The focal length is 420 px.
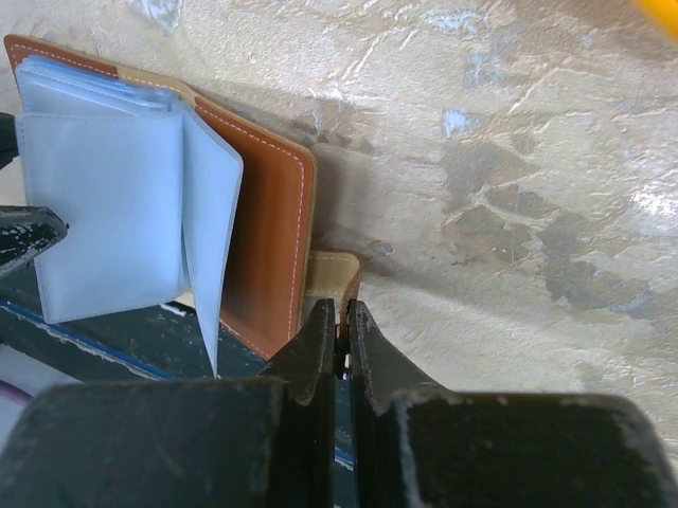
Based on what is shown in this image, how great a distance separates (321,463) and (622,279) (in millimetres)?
119

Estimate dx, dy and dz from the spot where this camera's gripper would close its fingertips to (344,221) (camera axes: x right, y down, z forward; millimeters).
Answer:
(0, -33, 10)

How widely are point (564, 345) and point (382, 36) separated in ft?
0.402

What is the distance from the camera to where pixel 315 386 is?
0.074 meters

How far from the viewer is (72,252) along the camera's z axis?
146 millimetres

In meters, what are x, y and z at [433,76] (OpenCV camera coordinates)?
(0.026, -0.054, 0.123)

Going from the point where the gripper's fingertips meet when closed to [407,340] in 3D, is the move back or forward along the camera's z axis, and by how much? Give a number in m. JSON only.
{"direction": "forward", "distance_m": 0.028}

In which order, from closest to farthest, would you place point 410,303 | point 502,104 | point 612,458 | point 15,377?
point 612,458
point 502,104
point 410,303
point 15,377

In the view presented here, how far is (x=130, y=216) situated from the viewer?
0.486 ft

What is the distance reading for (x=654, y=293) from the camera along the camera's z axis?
13.0cm

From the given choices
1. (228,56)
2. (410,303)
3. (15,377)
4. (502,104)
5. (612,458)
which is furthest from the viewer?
(15,377)

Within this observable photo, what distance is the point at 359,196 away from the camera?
0.497 feet

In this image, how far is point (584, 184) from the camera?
12.2cm

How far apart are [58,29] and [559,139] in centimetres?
19.1

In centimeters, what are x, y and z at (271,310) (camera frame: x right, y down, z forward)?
(-2.7, 1.8, 14.9)

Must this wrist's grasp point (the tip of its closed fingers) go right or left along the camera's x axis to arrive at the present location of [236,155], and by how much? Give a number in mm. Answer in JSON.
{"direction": "left", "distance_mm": 30}

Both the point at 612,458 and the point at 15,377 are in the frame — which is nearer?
the point at 612,458

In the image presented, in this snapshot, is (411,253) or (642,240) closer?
(642,240)

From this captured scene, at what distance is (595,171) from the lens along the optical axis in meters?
0.119

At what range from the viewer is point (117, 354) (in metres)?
0.268

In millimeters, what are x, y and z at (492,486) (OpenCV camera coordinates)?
(10, 16, 29)

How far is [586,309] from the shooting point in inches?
5.54

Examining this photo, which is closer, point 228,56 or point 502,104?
point 502,104

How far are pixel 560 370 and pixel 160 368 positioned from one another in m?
0.223

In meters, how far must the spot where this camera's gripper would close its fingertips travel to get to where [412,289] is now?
0.031

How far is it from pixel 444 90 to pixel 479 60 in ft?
0.040

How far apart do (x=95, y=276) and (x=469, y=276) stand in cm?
13.8
